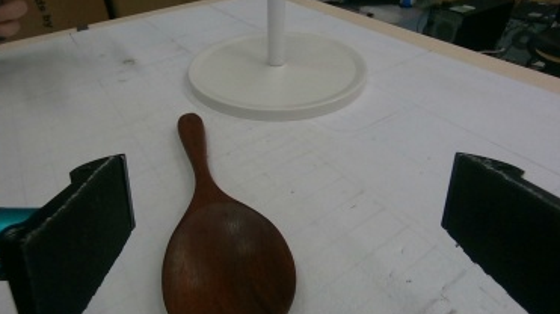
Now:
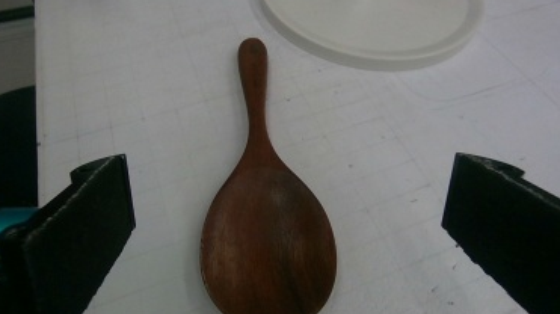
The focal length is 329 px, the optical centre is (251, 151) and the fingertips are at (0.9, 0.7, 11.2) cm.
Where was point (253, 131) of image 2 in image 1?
[199, 178]
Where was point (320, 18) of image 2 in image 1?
[243, 91]
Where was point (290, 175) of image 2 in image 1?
[239, 206]
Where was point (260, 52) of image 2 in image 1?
[196, 121]
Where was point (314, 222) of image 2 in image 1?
[269, 241]
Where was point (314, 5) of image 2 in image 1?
[237, 83]
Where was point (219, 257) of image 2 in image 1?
[182, 289]
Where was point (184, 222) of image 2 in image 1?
[144, 271]
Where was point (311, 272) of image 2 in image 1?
[275, 283]
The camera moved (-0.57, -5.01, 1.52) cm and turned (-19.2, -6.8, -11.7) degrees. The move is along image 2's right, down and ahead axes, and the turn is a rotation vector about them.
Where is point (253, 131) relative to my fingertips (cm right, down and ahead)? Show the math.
In image 1: (199, 178)
Lens distortion: small
Corrected for the turn = (199, 178) rotated by (19.2, 6.8, 11.7) degrees = (245, 59)
Parallax in y = 59 - 131 = -72 px
Pixels from centre = 59 - 151 = -92 px
Depth = (focal length * move down - pixels from centre * move ahead) / parallax = (329 * (-5.01) - (-92) * 1.52) / (-72) = (-1648.29 - (-139.84)) / (-72) = -1508.45 / (-72) = 21.0 cm
Right of the camera = (x - centre x) * depth / focal length = (253 - 251) * 21.0 / 329 = 0.1 cm
Down from the camera = (y - centre y) * depth / focal length = (131 - 151) * 21.0 / 329 = -1.3 cm
Offset = (right, down, depth) - fingertips = (0.1, -1.3, 21.0) - (0.9, 0.7, 11.2) = (-0.8, -2.0, 9.8) cm
Between the fingers? no
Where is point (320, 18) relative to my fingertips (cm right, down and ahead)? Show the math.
In image 1: (243, 91)
Lens distortion: small
Corrected for the turn = (243, 91) rotated by (19.2, 6.8, 11.7) degrees = (310, -32)
Parallax in y = -32 - 18 = -50 px
Pixels from centre = -32 - 151 = -183 px
Depth = (focal length * move down - pixels from centre * move ahead) / parallax = (329 * (-5.01) - (-183) * 1.52) / (-50) = (-1648.29 - (-278.16)) / (-50) = -1370.13 / (-50) = 27.4 cm
Right of the camera = (x - centre x) * depth / focal length = (320 - 251) * 27.4 / 329 = 5.7 cm
Down from the camera = (y - centre y) * depth / focal length = (18 - 151) * 27.4 / 329 = -11.1 cm
Offset = (right, down, depth) - fingertips = (5.7, -11.1, 27.4) - (0.9, 0.7, 11.2) = (4.8, -11.8, 16.2) cm
Between the fingers? no
